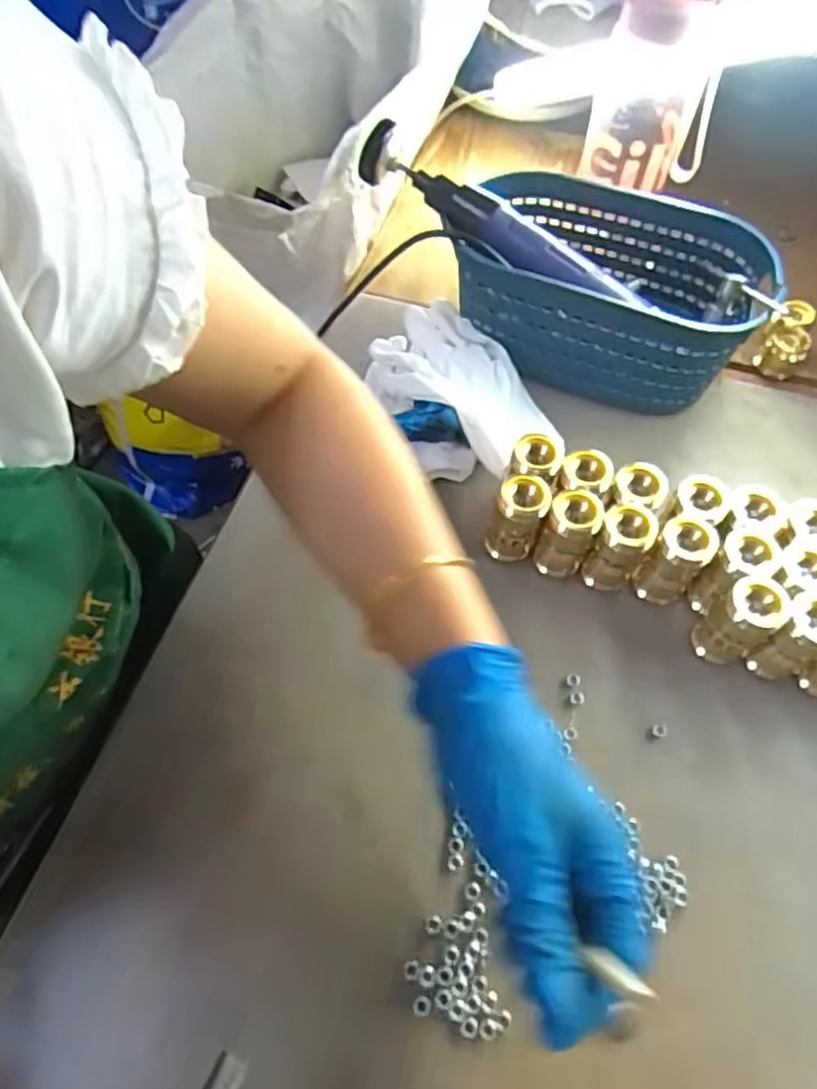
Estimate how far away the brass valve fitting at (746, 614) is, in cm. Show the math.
Edge pixels: (700, 658), (779, 584)
Physical size ≈ 6.5 cm
Size in the image = √((779 - 700)² + (658 - 584)²) = 108 px
Focal length ≈ 670 px
Distance from the camera = focal length · physical size / size in the image = 670 · 6.5 / 108 = 40.3 cm
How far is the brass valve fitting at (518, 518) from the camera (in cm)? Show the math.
Edge pixels: (533, 475), (500, 562)
Physical size ≈ 6.0 cm
Size in the image = √((533 - 500)² + (562 - 475)²) = 93 px
Distance from the camera = focal length · physical size / size in the image = 670 · 6.0 / 93 = 43.2 cm
